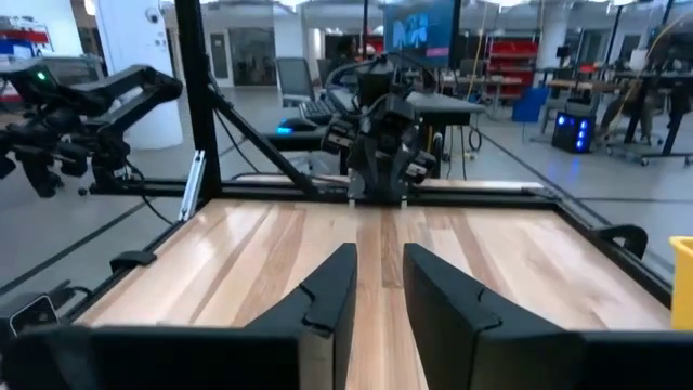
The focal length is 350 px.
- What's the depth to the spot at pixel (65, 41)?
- Approx. 409.8 cm
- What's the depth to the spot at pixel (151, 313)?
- Approx. 42.6 cm
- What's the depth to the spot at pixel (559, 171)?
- Approx. 366.1 cm
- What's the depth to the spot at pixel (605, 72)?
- Approx. 426.1 cm
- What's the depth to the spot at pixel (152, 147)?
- Approx. 400.5 cm
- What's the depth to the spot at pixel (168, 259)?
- Approx. 53.8 cm
